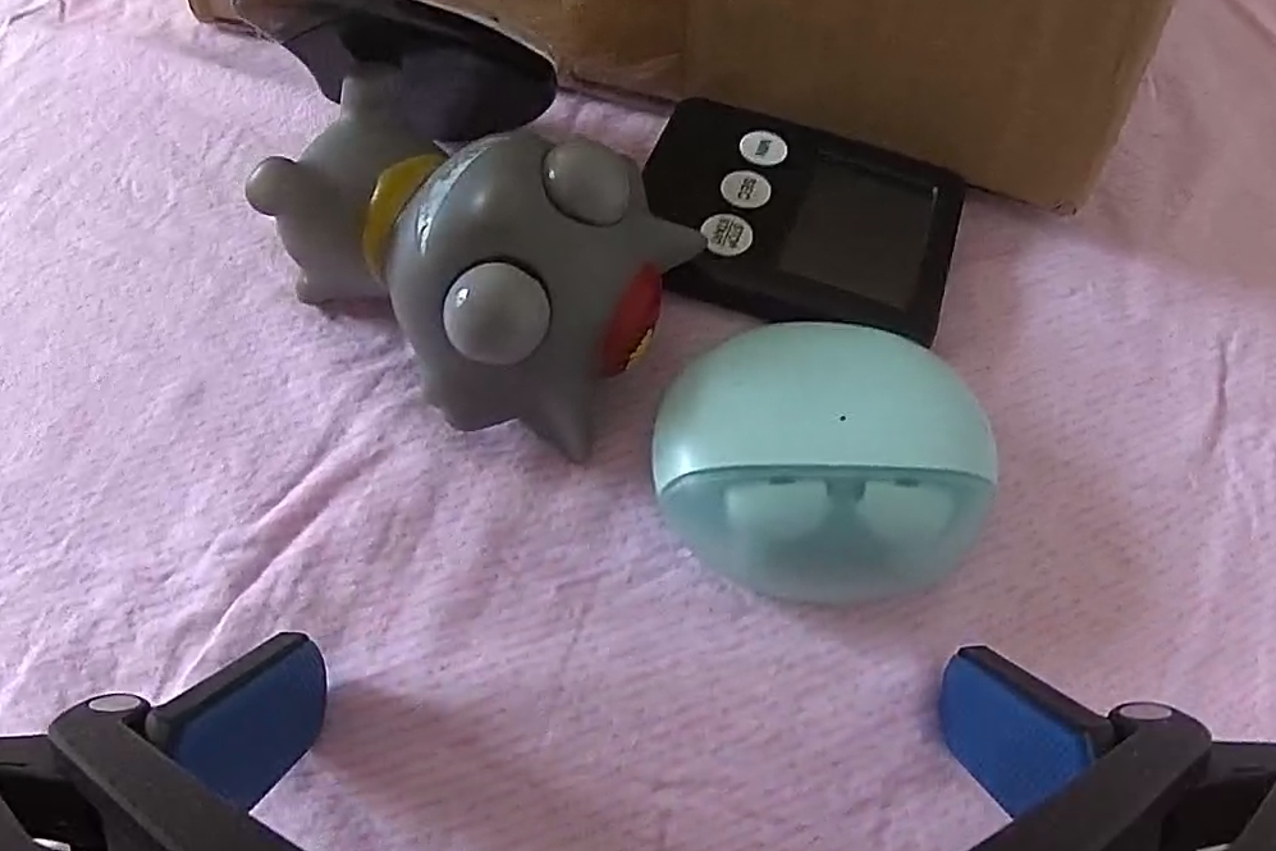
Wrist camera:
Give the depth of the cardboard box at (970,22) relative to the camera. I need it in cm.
about 17.0 cm
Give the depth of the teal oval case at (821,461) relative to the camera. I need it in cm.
about 15.1 cm
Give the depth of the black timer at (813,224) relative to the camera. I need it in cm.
about 19.3 cm
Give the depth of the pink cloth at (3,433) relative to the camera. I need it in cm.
about 17.3 cm
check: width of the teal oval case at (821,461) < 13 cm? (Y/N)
Y
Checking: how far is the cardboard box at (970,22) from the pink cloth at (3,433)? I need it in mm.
about 219 mm
